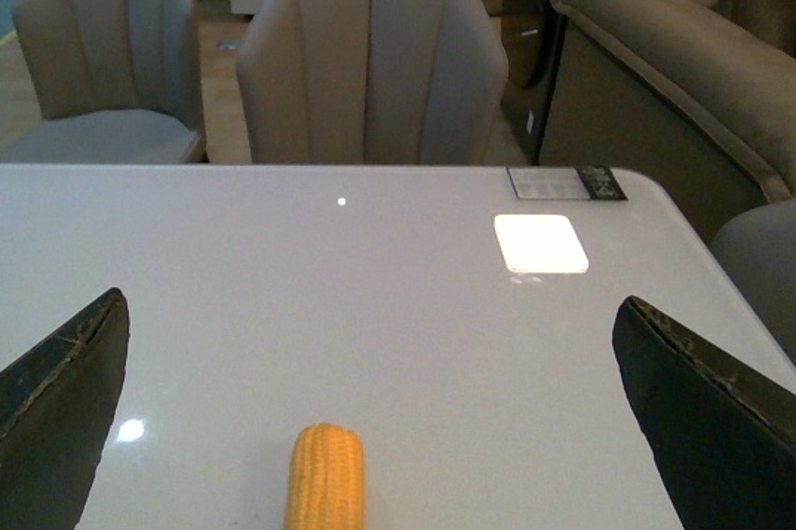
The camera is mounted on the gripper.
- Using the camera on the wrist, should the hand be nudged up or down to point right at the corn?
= down
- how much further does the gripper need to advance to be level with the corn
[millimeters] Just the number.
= 158
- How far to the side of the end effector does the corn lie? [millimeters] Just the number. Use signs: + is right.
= -5
